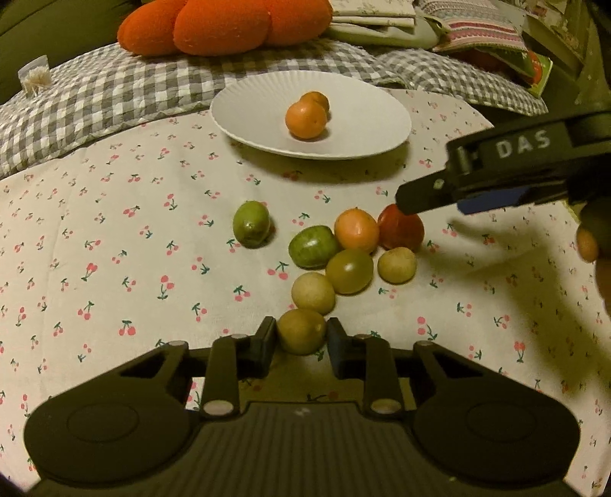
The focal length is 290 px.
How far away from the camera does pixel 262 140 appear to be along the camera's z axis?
24.8cm

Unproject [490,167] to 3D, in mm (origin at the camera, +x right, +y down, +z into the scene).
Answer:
(67, -32, 81)

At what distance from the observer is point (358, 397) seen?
149 millimetres

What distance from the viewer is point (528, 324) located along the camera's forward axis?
0.177m

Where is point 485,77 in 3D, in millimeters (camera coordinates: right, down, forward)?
(423, -412, 452)

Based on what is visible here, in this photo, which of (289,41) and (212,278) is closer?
(212,278)

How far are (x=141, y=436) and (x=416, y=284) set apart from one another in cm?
19.1

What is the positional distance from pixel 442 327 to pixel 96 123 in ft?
1.426

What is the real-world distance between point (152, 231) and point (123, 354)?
102 mm

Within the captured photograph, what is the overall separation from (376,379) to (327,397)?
0.087 metres

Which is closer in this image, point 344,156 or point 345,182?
point 344,156

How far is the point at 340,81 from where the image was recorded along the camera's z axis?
1.057 feet

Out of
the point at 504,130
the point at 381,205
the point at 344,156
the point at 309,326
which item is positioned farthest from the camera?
the point at 381,205

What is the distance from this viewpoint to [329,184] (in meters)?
0.249

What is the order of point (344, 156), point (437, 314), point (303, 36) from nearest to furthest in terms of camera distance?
1. point (437, 314)
2. point (344, 156)
3. point (303, 36)

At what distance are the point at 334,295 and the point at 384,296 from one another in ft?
0.128

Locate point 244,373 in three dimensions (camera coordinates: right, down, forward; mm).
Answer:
(-22, 45, 102)

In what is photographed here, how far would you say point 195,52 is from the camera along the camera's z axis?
0.927 feet

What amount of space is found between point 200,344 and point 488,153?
0.580 feet

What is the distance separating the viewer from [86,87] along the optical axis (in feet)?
0.855

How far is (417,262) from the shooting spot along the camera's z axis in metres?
0.206

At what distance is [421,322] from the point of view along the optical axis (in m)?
0.178

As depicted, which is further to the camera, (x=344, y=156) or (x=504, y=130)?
(x=344, y=156)
